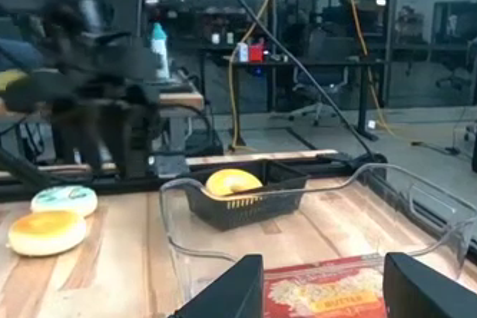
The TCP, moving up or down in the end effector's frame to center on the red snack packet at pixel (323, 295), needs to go 16.7 cm down.
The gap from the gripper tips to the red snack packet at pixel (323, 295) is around 30.9 cm.
